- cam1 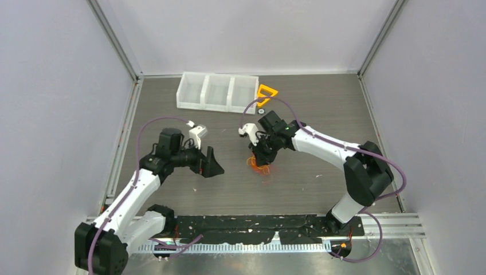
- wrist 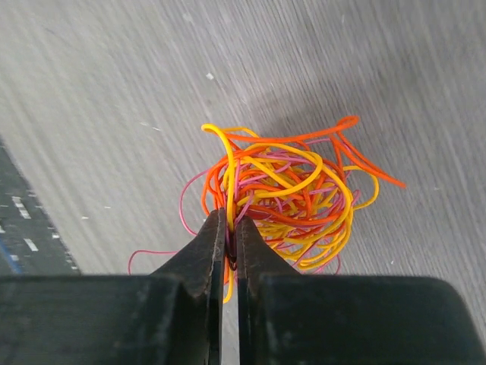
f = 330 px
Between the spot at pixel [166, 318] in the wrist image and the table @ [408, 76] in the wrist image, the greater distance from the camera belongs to the table @ [408, 76] in the wrist image.
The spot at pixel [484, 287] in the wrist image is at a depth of 20 cm.
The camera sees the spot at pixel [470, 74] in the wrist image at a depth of 17 cm.
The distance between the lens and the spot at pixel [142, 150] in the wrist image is 22 cm.
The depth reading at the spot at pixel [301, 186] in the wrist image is 14 cm.
